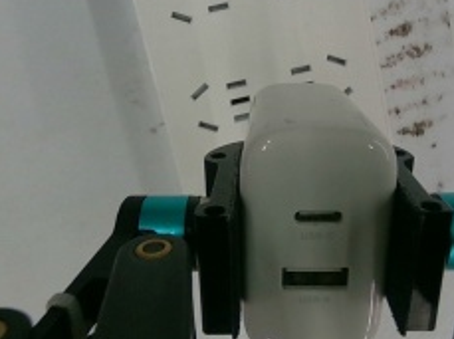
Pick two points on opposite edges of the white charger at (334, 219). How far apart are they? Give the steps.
Actual size ≈ 2.9 cm
Edges: (244, 219), (389, 219)
Size in pixels = 389 - 244 = 145 px
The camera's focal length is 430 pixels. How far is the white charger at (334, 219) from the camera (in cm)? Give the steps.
Depth = focal length * actual size / size in pixels = 430 * 2.9 / 145 = 8.6 cm
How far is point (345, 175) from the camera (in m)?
0.082
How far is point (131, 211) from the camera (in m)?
0.085
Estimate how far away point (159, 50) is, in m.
0.163
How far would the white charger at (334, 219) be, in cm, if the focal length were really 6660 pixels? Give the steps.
Depth = focal length * actual size / size in pixels = 6660 * 2.9 / 145 = 133.2 cm
